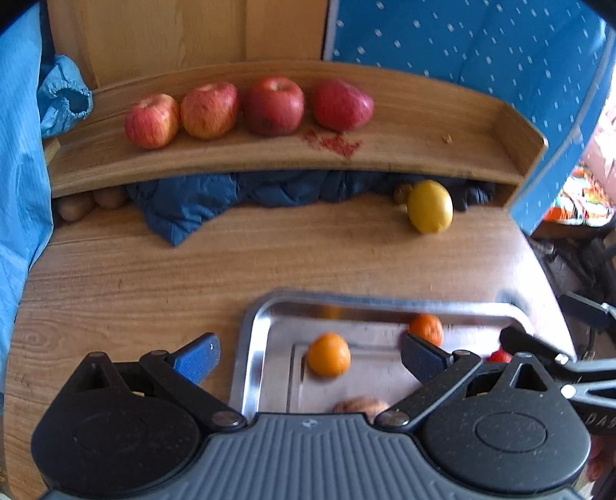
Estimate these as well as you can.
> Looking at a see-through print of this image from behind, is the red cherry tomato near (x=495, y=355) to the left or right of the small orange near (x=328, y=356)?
left
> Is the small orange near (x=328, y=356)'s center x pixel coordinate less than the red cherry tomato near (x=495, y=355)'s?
yes
